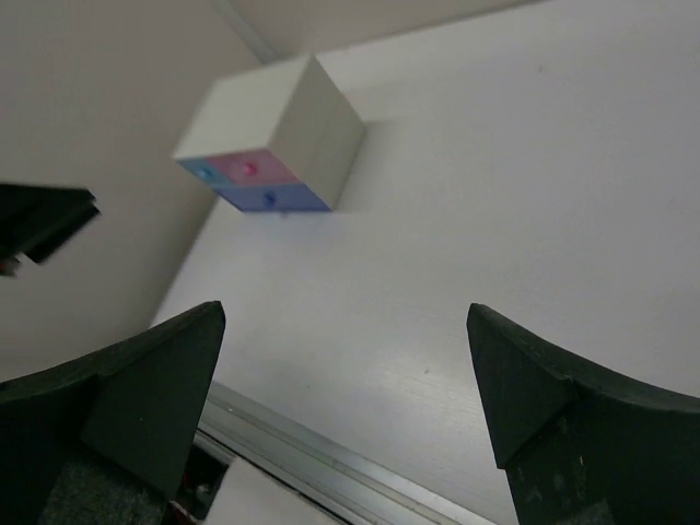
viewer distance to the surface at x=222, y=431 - 58.6 centimetres.
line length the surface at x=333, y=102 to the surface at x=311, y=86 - 5.0 centimetres.
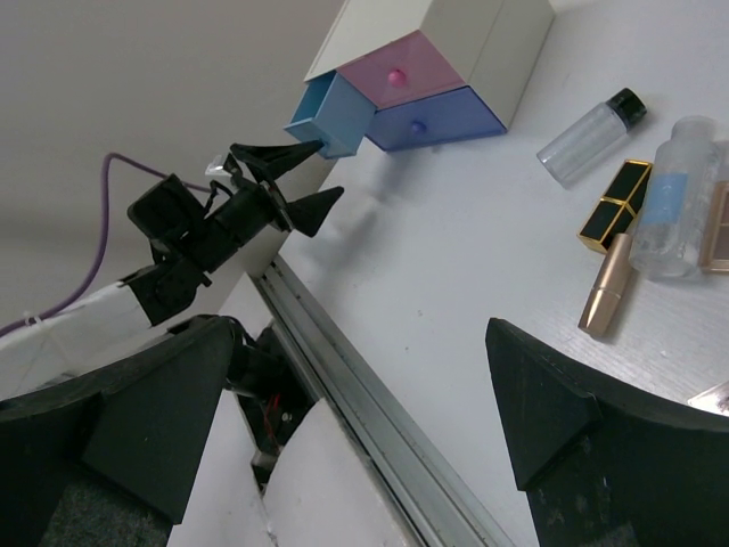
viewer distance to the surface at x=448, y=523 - 36.2 centimetres.
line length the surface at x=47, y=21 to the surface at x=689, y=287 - 80.2 centimetres.
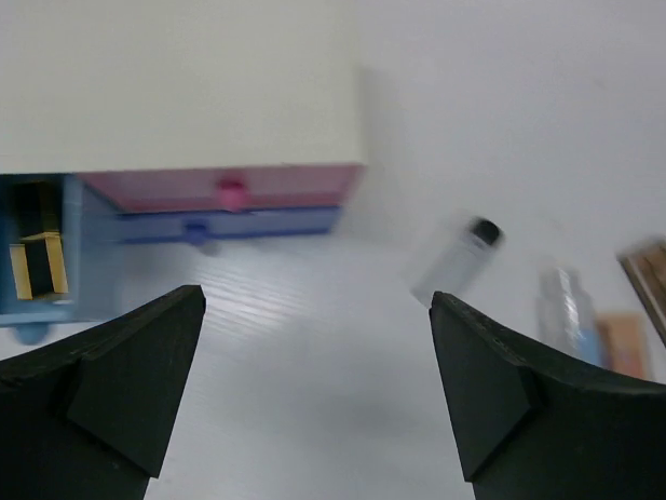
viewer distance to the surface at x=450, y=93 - 42.9 centimetres.
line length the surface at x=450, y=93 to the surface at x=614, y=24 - 22.2 centimetres.
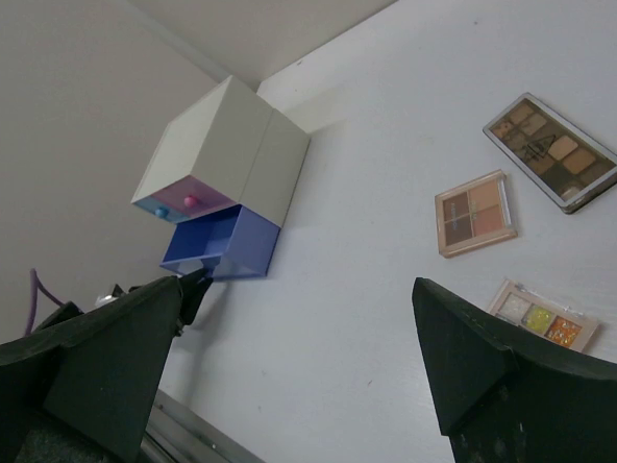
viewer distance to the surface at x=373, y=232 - 46.6 centimetres.
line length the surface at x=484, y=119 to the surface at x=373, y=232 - 16.4 centimetres.
